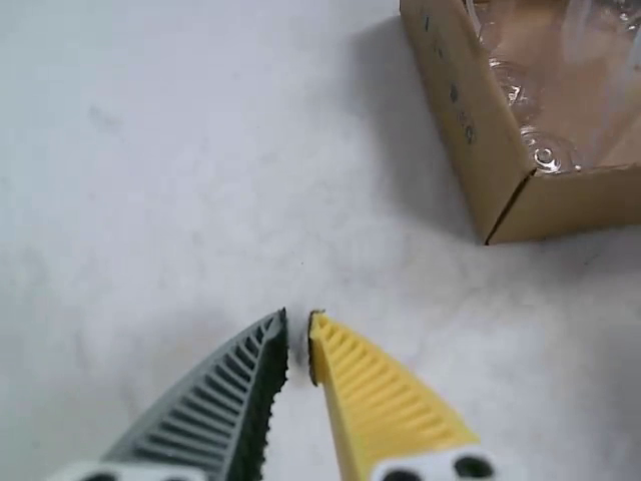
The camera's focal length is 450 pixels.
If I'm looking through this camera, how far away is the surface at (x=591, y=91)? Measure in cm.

21.9 cm.

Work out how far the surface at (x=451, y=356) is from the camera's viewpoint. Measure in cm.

16.7 cm.

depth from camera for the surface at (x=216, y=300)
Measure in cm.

18.0 cm.

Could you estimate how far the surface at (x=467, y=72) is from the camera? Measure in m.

0.178 m.

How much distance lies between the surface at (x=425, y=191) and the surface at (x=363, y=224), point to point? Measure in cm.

3.3 cm.

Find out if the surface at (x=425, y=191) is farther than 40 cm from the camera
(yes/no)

No.

